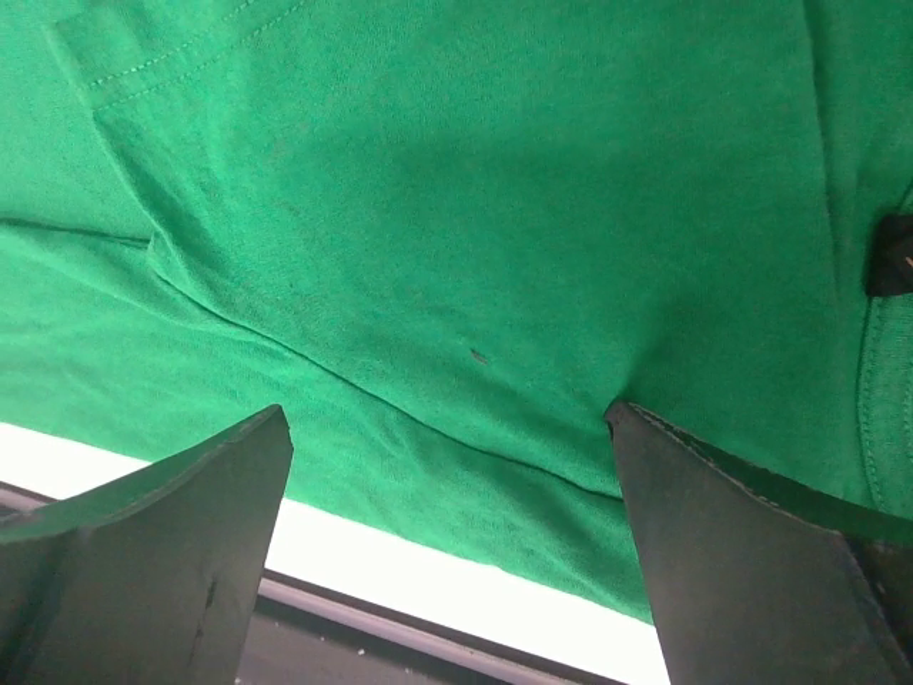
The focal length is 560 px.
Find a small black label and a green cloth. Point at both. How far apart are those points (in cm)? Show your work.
Small black label: pixel (892, 256), depth ≈ 11.9 cm
Green cloth: pixel (500, 187), depth ≈ 14.2 cm
Offset in the image plane ≈ 8.5 cm
Depth offset = 14.2 - 11.9 = 2.3 cm
Straight-line distance = sqrt(offset in the image plane^2 + depth offset^2) = sqrt(8.5^2 + 2.3^2) = 8.8 cm
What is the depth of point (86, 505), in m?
0.08
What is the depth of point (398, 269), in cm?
16.0
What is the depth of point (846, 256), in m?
0.12
